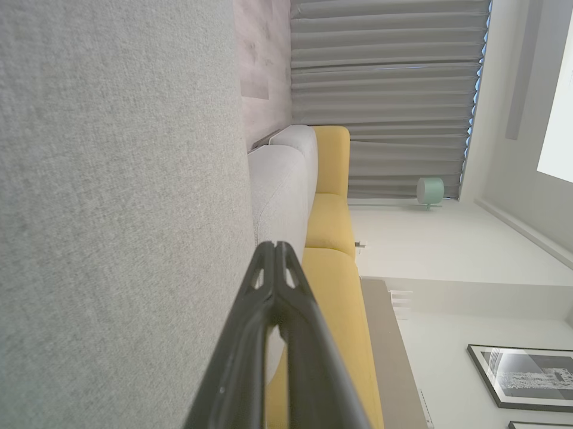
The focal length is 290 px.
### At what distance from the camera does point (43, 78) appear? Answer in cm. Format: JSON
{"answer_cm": 11.8}

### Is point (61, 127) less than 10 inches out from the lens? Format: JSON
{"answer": true}

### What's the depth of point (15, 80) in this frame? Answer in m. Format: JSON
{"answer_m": 0.108}

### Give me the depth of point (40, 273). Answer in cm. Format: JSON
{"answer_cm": 11.9}

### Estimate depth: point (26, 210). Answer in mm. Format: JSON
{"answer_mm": 113}

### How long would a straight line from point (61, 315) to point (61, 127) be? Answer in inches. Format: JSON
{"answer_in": 3.4}

